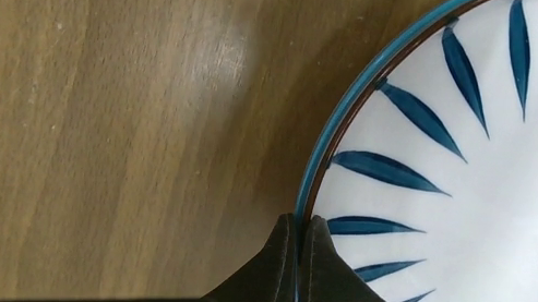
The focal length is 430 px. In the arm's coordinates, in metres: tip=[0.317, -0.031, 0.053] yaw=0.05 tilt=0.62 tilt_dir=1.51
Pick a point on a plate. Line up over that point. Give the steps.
Plate: pixel (489, 168)
Spot straight below the gripper: (302, 195)
Offset right in the picture ≈ 0.075 m
Offset up in the picture ≈ 0.014 m
Picture right, in the arm's axes = (cos(yaw), sin(yaw)) = (cos(0.05), sin(0.05)) = (0.999, 0.050)
Picture up, in the arm's axes = (-sin(yaw), cos(yaw)) = (-0.050, 0.999)
Move = offset right × picture right + offset up × picture up = 0.075 × (0.999, 0.050) + 0.014 × (-0.050, 0.999) = (0.074, 0.018) m
New position = tip + move = (0.317, -0.031) + (0.074, 0.018) = (0.391, -0.013) m
Distance to move = √(0.074² + 0.018²) = 0.076 m
Lined up to begin with (within 0.02 m)? 0.076 ≥ 0.02, so no
